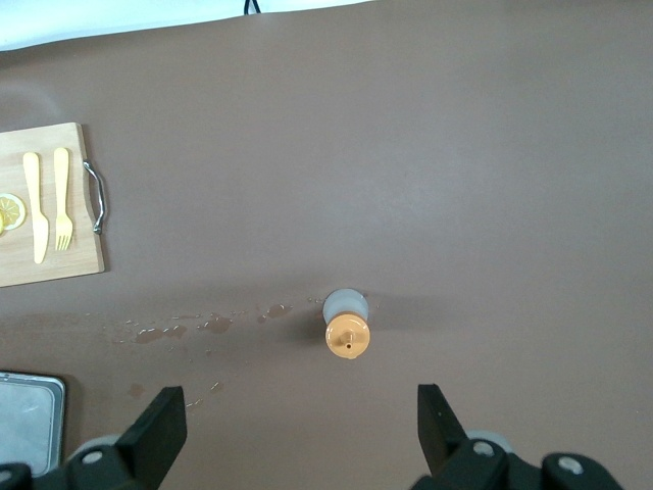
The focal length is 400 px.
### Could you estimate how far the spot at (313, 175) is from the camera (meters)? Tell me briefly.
The spot at (313, 175) lies at roughly 0.624 m from the camera.

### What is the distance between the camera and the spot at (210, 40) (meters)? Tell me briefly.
From the viewpoint of this photo, the spot at (210, 40) is 0.624 m away.

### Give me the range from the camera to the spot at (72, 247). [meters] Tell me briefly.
The spot at (72, 247) appears at a camera distance of 0.622 m.

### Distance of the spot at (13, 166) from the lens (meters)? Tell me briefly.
The camera sees the spot at (13, 166) at a depth of 0.618 m.

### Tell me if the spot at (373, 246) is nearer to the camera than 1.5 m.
yes

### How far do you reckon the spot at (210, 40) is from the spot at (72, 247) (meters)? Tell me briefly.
The distance separating the spot at (210, 40) and the spot at (72, 247) is roughly 0.396 m.

